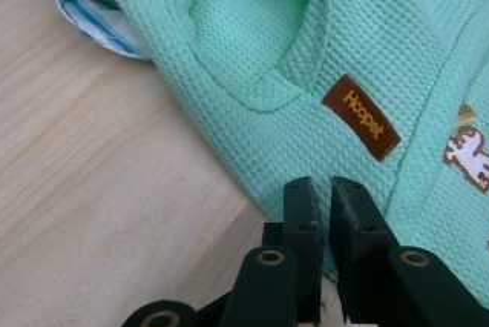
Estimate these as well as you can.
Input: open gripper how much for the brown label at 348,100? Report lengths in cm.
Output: 1.0 centimeters
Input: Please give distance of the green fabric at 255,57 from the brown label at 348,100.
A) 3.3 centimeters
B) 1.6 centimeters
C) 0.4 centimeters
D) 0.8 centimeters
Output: A) 3.3 centimeters
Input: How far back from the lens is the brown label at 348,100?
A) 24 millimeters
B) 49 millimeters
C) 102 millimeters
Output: C) 102 millimeters
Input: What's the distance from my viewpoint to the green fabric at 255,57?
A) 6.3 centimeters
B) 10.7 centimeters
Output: B) 10.7 centimeters
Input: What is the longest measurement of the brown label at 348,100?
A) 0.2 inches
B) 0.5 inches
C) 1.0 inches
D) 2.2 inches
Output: C) 1.0 inches
